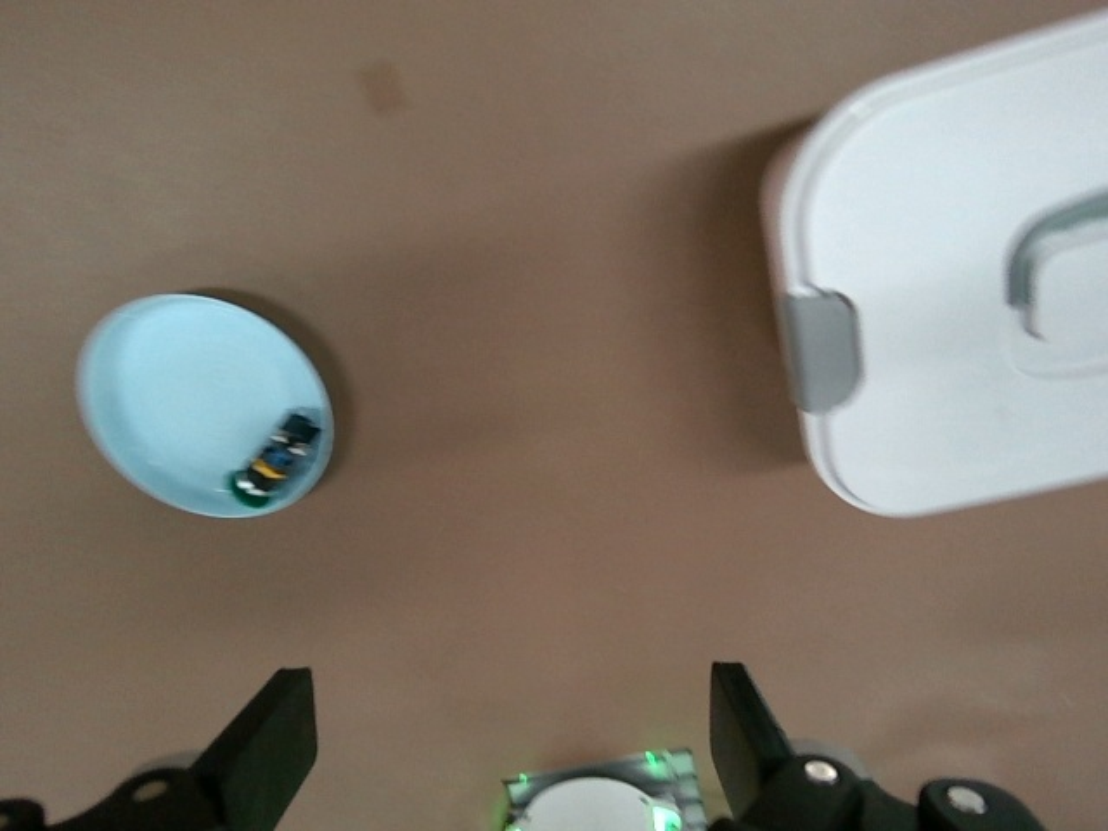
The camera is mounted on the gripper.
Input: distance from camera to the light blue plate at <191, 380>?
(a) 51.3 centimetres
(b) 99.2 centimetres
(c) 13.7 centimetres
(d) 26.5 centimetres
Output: a
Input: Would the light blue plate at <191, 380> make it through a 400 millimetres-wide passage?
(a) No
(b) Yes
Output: b
